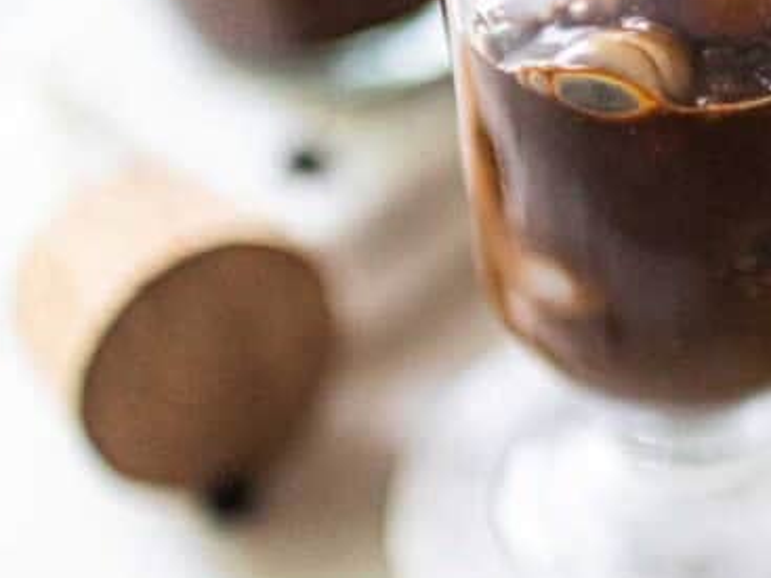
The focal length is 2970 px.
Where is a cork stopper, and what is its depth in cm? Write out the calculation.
Position in the image: (175, 326)
Edge pixels: (64, 207), (286, 444)
Size in pixels = √((286 − 64)² + (444 − 207)²) = 325 px
Actual size ≈ 5.3 cm
Distance = focal length × actual size ÷ size in pixels = 2970 × 5.3 ÷ 325 = 48.4 cm
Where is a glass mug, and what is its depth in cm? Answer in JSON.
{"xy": [706, 150], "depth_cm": 40.6}
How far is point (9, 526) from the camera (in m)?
0.493
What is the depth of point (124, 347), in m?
0.472
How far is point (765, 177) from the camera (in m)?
0.412
